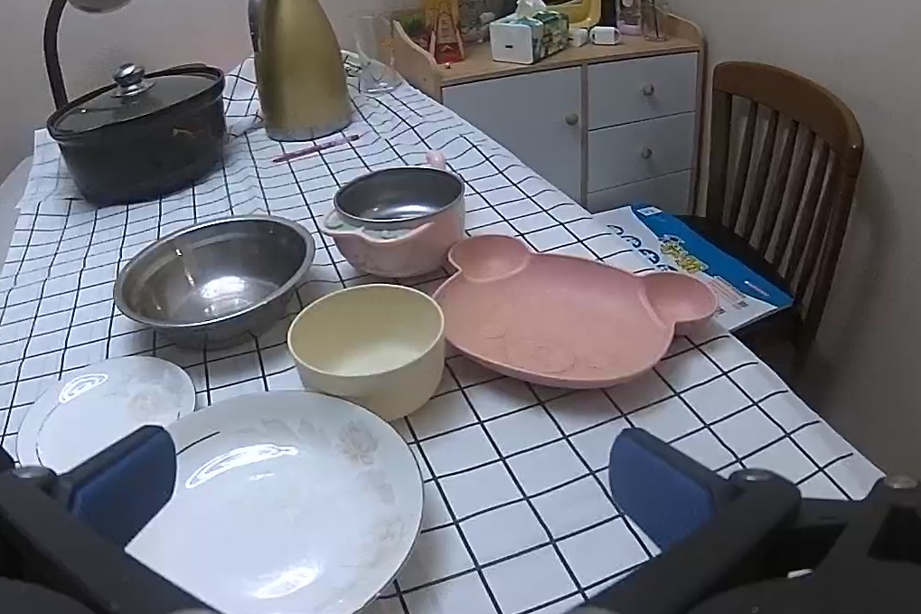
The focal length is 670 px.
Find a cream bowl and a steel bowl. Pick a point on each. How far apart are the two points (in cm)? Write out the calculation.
Cream bowl: at (366, 344), depth ≈ 52.1 cm
Steel bowl: at (401, 196), depth ≈ 67.2 cm
Gap in the image plane ≈ 13.5 cm
Depth gap = 67.2 - 52.1 = 15.1 cm
Distance = sqrt(gap in the image plane^2 + depth gap^2) = sqrt(13.5^2 + 15.1^2) = 20.3 cm
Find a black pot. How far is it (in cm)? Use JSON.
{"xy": [140, 139], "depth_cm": 80.9}
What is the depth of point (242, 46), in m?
1.280
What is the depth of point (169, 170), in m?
0.851
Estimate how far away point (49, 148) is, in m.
0.982
